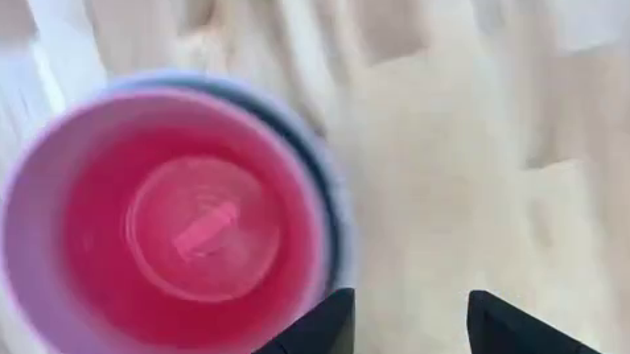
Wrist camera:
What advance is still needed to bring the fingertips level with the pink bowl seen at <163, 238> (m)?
0.148
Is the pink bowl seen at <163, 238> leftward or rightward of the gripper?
left
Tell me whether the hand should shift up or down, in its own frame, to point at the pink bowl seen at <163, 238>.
down
